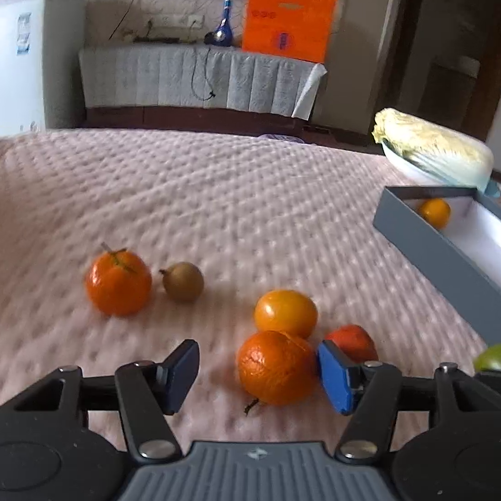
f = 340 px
Query: If the small brown fruit at (182, 280) tows the reddish fruit at (352, 342) behind it, which way is the pair heading in the image, right or left?
[A] right [B] left
Result: [B] left
Query: Facing the camera, which way do I nudge the small brown fruit at (182, 280) so it gets nearer the reddish fruit at (352, 342), my left or right?
[A] right [B] left
Result: [B] left
Query: Measuring each object's horizontal distance from the right edge of the image, which is closer, the smooth yellow-orange fruit at (285, 313) or the stemmed tangerine at (117, 283)?
[A] the smooth yellow-orange fruit [B] the stemmed tangerine
Result: [A] the smooth yellow-orange fruit
Query: In a left-right flipped copy of this picture, which side would the wrinkled orange at (277, 366) be on relative to the stemmed tangerine at (117, 283), right or left?
[A] left [B] right
Result: [A] left
